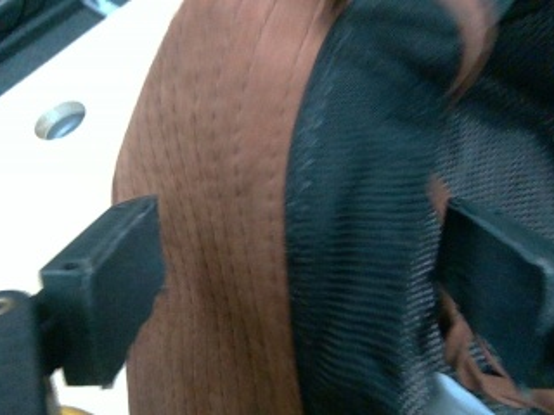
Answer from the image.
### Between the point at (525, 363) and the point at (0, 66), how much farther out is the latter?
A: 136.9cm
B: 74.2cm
A

